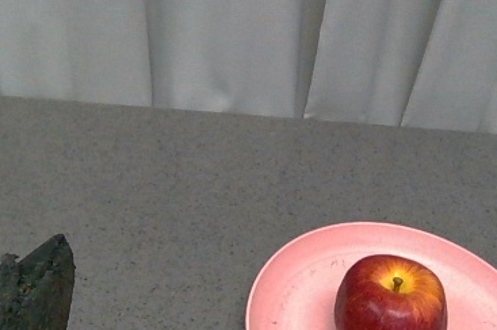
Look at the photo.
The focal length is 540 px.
Q: from the fingertips to the apple, what's the x, y, z offset in centimetres? axes are x forward, y left, z up.
A: [25.5, -8.6, -8.2]
